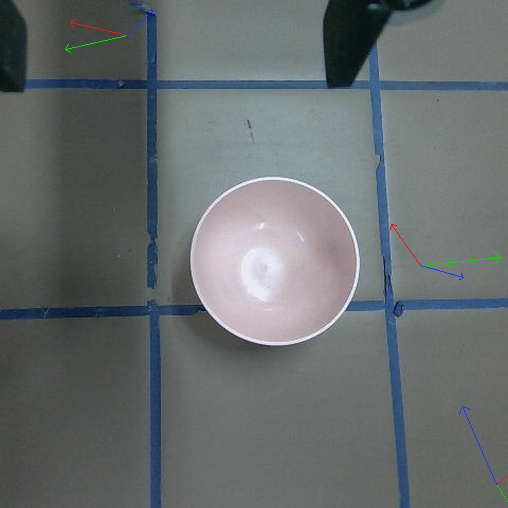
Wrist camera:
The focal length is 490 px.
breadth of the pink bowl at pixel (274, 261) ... 14.7 cm
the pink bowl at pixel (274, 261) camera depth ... 48.8 cm
